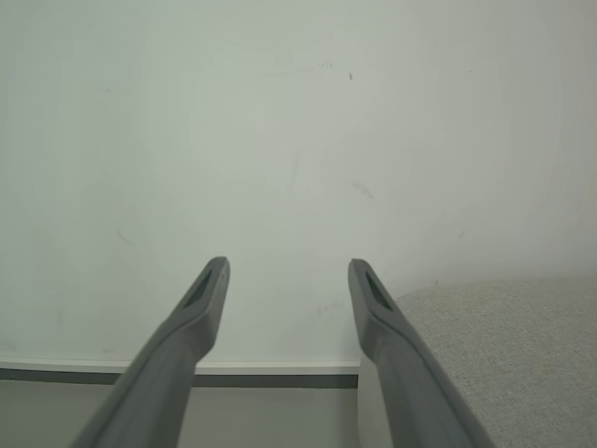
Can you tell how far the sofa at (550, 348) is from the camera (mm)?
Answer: 255 mm
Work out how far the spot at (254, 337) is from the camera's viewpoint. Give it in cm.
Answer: 61.0 cm
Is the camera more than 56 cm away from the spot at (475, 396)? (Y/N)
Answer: N
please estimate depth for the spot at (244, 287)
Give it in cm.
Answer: 56.8 cm
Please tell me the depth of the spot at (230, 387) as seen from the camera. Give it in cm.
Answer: 65.7 cm
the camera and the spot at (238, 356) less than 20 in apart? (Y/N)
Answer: N
